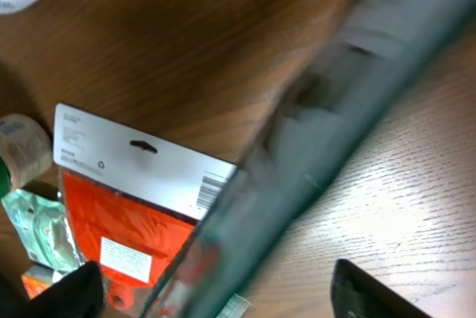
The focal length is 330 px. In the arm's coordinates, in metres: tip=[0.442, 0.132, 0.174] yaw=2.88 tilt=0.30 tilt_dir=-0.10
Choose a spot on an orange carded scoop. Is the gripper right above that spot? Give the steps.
Orange carded scoop: at (130, 236)
Going straight down, the gripper lands at: (284, 108)
Error right in the image: about -0.145 m
Error up in the image: about -0.147 m
Image right, in the arm's axes = (cos(yaw), sin(yaw)) = (cos(2.88), sin(2.88)) = (-0.966, 0.259)
Image up, in the arm's axes = (-sin(yaw), cos(yaw)) = (-0.259, -0.966)
Move = error right * image right + error up * image up = -0.145 * (-0.966, 0.259) + (-0.147) * (-0.259, -0.966) = (0.178, 0.104) m
Goal = tip + move = (0.442, 0.132) + (0.178, 0.104) = (0.620, 0.236) m
Distance to move = sqrt(0.178^2 + 0.104^2) = 0.206 m
Lined up (within 0.02 m)? 0.206 >= 0.02, so no
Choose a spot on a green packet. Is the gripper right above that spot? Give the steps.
Green packet: at (34, 212)
Going straight down, the gripper lands at: (284, 108)
Error right in the image: about -0.263 m
Error up in the image: about -0.138 m
Image right, in the arm's axes = (cos(yaw), sin(yaw)) = (cos(2.88), sin(2.88)) = (-0.966, 0.259)
Image up, in the arm's axes = (-sin(yaw), cos(yaw)) = (-0.259, -0.966)
Move = error right * image right + error up * image up = -0.263 * (-0.966, 0.259) + (-0.138) * (-0.259, -0.966) = (0.290, 0.065) m
Goal = tip + move = (0.442, 0.132) + (0.290, 0.065) = (0.732, 0.197) m
Distance to move = sqrt(0.290^2 + 0.065^2) = 0.297 m
Lined up (within 0.02 m)? 0.297 >= 0.02, so no
